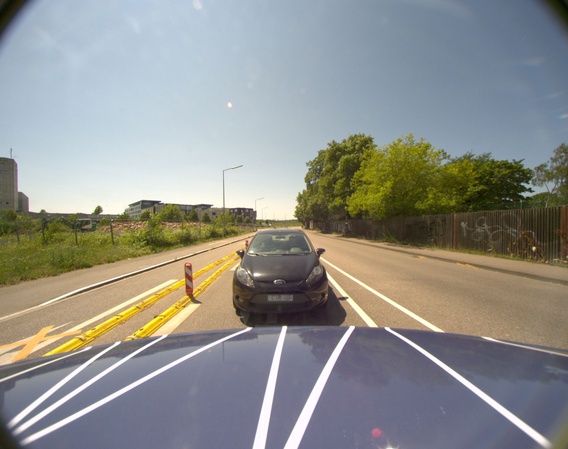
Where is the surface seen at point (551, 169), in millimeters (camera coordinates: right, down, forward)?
(61605, -13200, 46229)

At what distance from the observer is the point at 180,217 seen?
64204mm

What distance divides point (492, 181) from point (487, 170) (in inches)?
108

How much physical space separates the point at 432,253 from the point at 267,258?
10.5m

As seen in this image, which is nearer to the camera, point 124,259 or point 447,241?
point 124,259

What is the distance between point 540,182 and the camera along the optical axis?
4716cm

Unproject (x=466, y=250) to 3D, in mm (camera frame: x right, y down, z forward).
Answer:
(9304, 1223, 10226)

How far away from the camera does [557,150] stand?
1806 inches

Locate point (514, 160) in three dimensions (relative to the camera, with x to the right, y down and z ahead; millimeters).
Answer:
(50953, -14730, 44344)

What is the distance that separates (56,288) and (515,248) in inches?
636

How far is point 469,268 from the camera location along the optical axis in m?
7.65

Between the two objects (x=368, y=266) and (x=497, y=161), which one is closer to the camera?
(x=368, y=266)

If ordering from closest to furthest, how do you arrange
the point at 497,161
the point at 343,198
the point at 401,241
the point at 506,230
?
1. the point at 506,230
2. the point at 401,241
3. the point at 343,198
4. the point at 497,161

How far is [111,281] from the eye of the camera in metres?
6.16

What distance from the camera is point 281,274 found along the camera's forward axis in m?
3.20

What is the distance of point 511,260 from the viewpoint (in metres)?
8.08

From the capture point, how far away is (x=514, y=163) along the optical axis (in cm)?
4439

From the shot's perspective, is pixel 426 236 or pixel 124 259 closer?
pixel 124 259

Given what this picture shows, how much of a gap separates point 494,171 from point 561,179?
48.0 ft

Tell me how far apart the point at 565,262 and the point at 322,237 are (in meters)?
19.6

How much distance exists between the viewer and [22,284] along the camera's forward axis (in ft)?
18.7

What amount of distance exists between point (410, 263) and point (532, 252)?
4041mm

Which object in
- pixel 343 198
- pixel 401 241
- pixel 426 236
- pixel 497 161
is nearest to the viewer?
pixel 426 236
